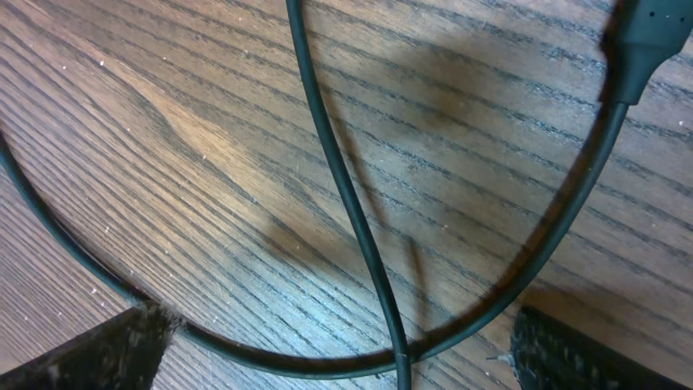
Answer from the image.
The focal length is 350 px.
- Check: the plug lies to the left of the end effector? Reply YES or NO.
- NO
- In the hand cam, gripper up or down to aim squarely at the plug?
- up
